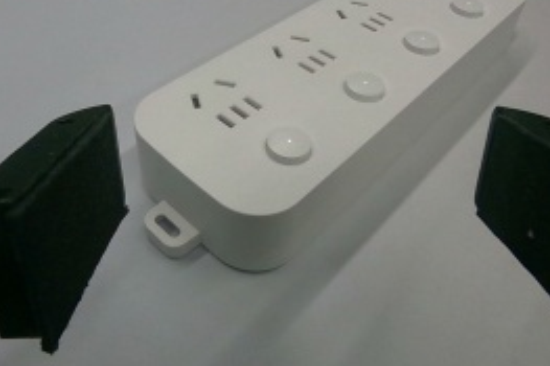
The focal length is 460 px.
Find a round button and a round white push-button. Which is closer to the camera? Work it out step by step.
Round button: pixel (287, 145), depth ~ 14.4 cm
Round white push-button: pixel (423, 42), depth ~ 18.7 cm
Compare the depths: 14.4 < 18.7
Answer: round button
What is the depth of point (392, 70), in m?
0.177
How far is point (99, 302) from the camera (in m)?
0.139
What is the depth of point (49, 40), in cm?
23.3
